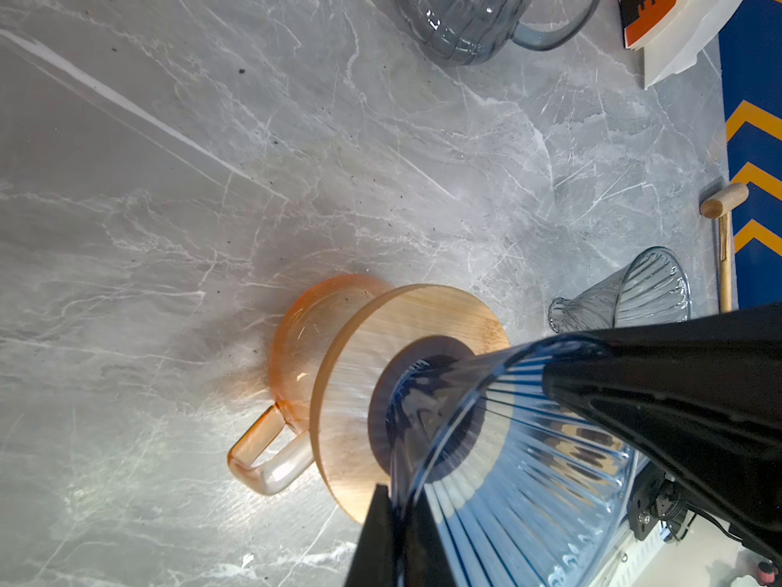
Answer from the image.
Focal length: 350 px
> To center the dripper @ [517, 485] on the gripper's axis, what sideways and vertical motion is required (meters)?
right 0.049 m / down 0.037 m
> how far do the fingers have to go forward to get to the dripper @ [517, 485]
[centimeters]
3.3 cm
